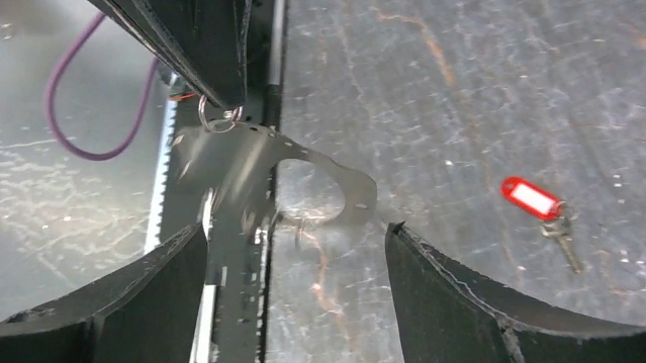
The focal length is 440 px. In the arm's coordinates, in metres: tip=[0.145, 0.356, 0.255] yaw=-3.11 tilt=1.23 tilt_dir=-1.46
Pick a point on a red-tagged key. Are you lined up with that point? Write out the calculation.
Red-tagged key: at (536, 200)
Where the gripper would land if it went straight down: (360, 295)
Error right in the picture ≈ 0.149 m
Error up in the picture ≈ 0.072 m
Picture right, in the arm's axes = (cos(yaw), sin(yaw)) = (cos(-3.11), sin(-3.11)) = (-1.000, -0.032)
Picture up, in the arm's axes = (-sin(yaw), cos(yaw)) = (0.032, -1.000)
Move = error right × picture right + error up × picture up = 0.149 × (-1.000, -0.032) + 0.072 × (0.032, -1.000) = (-0.147, -0.077) m
Goal = tip + move = (0.145, 0.356) + (-0.147, -0.077) = (-0.002, 0.279) m
Distance to move = √((-0.147)² + (-0.077)²) = 0.166 m
Lined up (within 0.02 m)? 0.166 ≥ 0.02, so no
